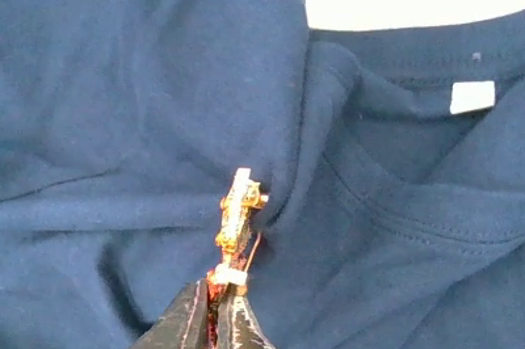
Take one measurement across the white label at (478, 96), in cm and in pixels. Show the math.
Actual span ≈ 1.4 cm
Endpoints: (451, 98), (494, 96)
Span in pixels = √((494 - 451)² + (98 - 96)²) = 43 px
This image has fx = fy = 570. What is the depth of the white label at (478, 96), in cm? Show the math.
Distance from the camera = focal length × actual span / span in pixels = 570 × 1.4 / 43 = 18.6 cm
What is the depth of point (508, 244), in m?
0.176
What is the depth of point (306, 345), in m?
0.202
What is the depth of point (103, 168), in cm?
23.5
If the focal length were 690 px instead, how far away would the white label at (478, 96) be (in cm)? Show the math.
Distance from the camera = focal length × actual span / span in pixels = 690 × 1.4 / 43 = 22.5 cm
